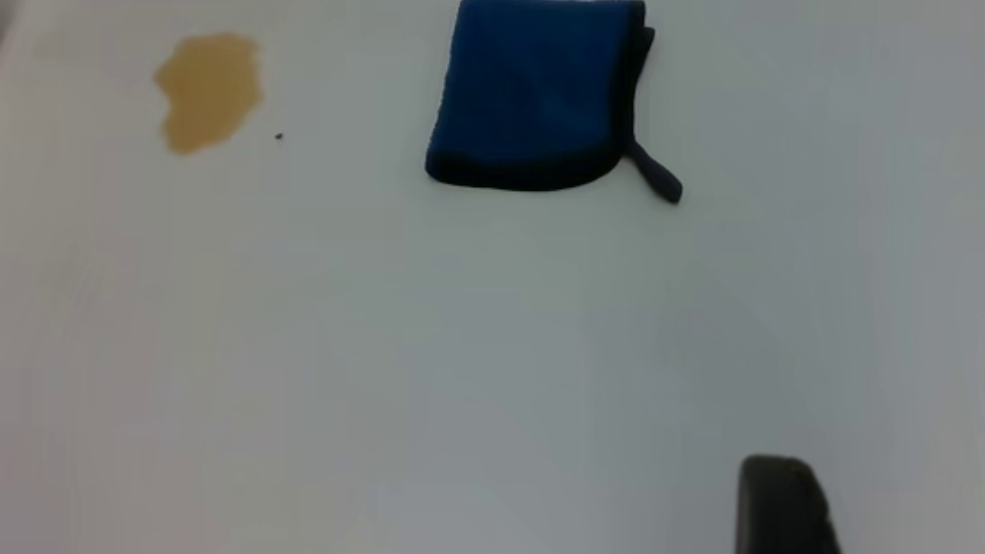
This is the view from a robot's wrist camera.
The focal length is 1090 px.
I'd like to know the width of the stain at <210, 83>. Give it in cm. 4.9 cm
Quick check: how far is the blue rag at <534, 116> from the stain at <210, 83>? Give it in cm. 18.4 cm
